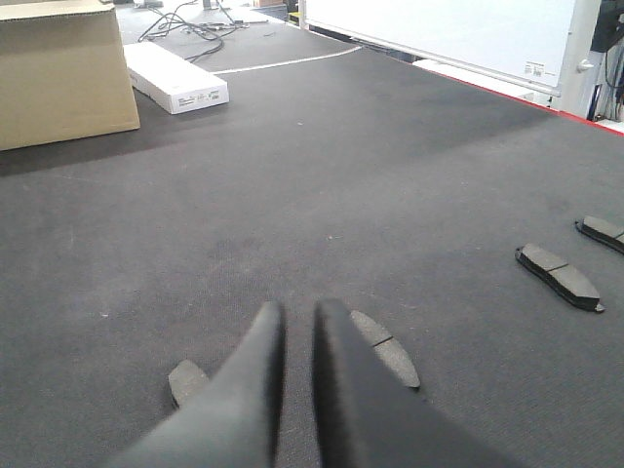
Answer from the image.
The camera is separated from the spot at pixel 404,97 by 110 cm.
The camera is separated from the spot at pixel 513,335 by 46 cm.
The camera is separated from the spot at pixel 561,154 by 80 cm.
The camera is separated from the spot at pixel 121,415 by 40 cm.
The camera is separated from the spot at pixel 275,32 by 182 cm.
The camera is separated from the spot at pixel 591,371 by 43 cm.
